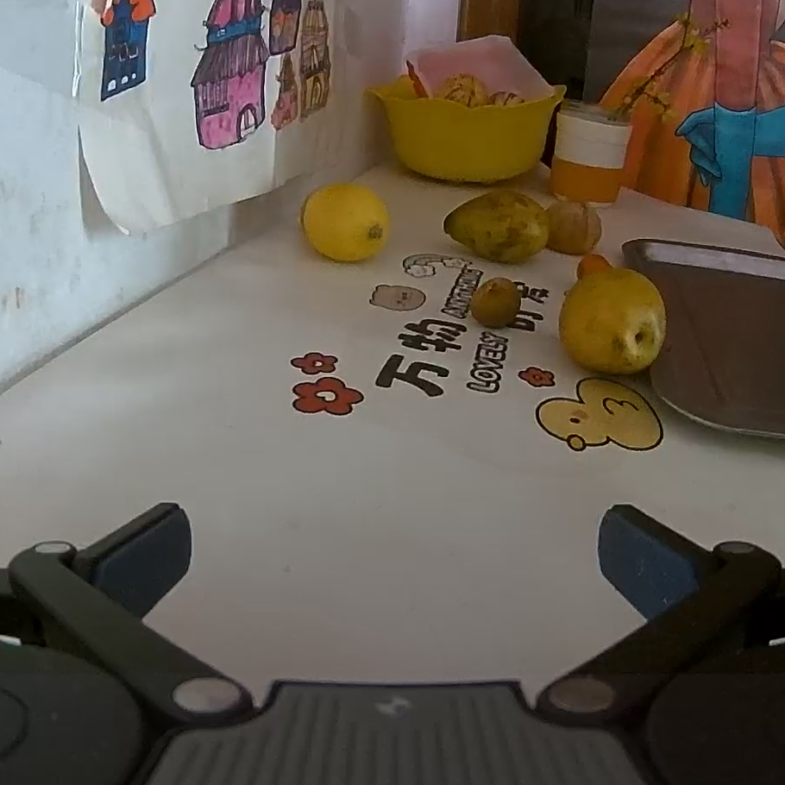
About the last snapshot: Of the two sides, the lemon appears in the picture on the right.
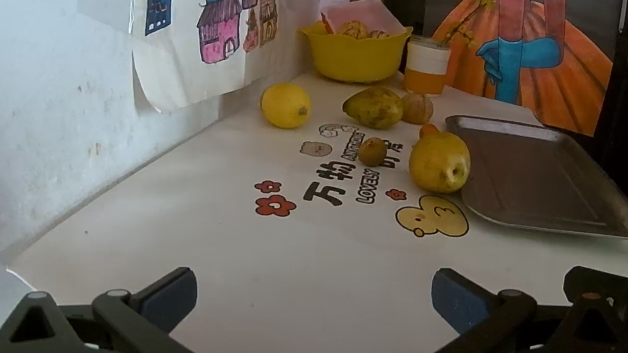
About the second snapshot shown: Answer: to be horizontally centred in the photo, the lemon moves left.
